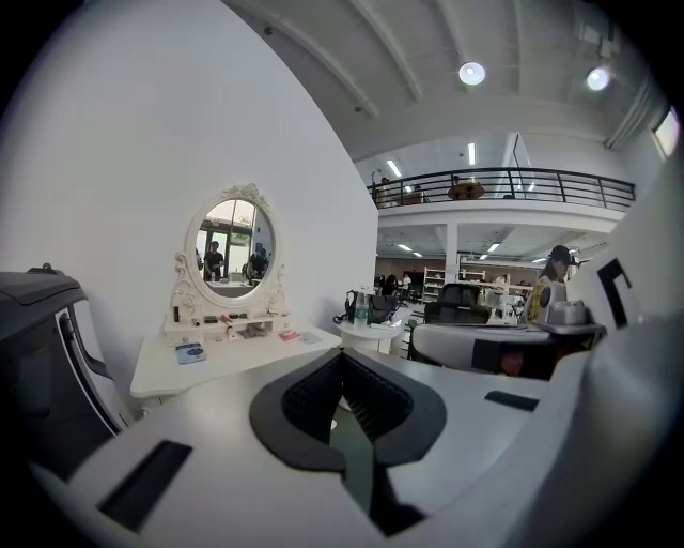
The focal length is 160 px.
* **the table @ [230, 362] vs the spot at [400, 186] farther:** the spot at [400, 186]
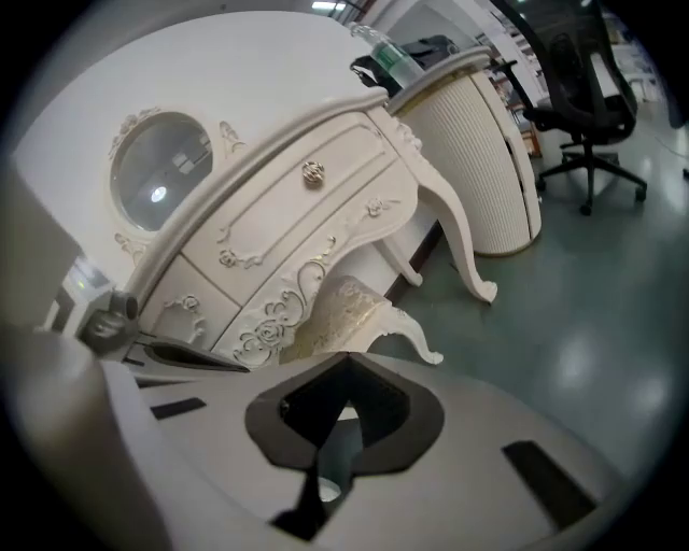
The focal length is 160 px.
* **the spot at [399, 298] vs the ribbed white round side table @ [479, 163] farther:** the spot at [399, 298]
